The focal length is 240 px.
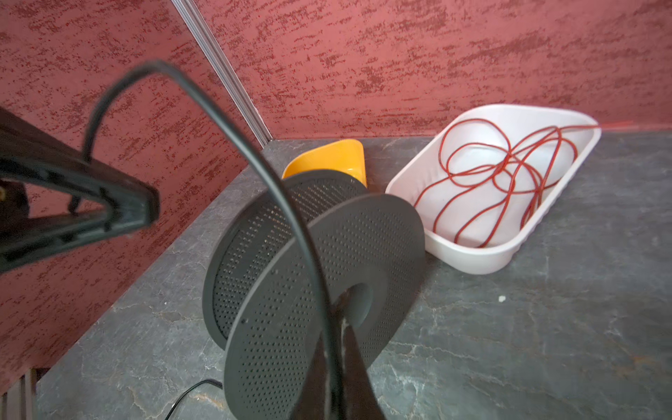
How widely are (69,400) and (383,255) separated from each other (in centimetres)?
56.3

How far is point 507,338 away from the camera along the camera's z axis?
0.23 metres

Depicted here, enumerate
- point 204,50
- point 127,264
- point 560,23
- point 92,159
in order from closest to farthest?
point 92,159 → point 560,23 → point 127,264 → point 204,50

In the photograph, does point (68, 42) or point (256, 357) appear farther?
point (68, 42)

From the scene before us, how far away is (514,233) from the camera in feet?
0.94

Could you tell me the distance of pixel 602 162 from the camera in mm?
308

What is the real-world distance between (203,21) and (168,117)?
251mm

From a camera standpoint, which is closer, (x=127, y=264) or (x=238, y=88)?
(x=127, y=264)

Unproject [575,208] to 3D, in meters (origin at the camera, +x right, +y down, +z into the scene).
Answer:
(0.293, 0.005, 0.283)

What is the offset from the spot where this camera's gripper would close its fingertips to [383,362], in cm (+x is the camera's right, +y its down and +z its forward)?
(5.7, 11.0, 16.1)

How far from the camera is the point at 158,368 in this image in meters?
0.36

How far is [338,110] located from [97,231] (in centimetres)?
55.6

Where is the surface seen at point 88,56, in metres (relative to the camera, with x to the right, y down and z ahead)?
(-0.495, -0.279, 0.479)

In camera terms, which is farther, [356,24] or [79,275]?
[79,275]

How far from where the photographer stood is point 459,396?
0.707 ft

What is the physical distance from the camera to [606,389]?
7.35 inches

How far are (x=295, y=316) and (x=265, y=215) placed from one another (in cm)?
7.6

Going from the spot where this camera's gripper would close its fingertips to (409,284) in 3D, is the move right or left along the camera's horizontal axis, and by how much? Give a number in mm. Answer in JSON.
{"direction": "right", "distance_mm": 80}

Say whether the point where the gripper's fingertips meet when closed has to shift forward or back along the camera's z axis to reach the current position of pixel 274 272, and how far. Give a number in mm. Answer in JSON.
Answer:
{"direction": "forward", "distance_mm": 39}

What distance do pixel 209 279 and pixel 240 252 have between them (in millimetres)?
28

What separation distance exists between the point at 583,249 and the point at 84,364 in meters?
0.77

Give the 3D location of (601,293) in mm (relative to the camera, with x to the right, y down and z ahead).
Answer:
(257, 80, 225)

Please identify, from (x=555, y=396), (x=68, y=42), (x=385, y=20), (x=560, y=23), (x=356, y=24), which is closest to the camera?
(x=555, y=396)

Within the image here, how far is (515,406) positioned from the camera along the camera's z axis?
0.20 meters

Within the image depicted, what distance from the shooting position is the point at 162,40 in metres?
0.57

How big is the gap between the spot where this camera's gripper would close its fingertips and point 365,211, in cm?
8.7

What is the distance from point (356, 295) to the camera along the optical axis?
0.21 m
